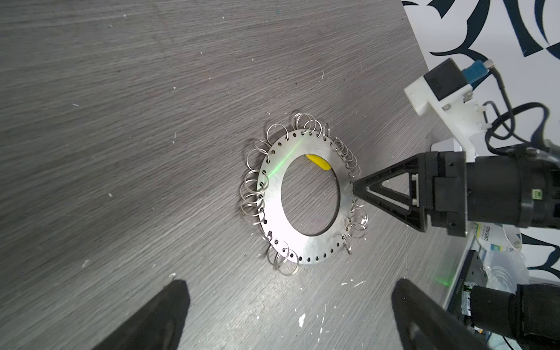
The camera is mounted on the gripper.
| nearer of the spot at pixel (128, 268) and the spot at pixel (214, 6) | The spot at pixel (128, 268) |
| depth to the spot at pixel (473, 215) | 18.6 centimeters |
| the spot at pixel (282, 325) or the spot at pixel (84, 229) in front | The spot at pixel (84, 229) |
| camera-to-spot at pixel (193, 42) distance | 20.2 centimeters |
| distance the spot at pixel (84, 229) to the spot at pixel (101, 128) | 6.6 centimeters |
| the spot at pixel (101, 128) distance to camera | 15.9 centimeters |
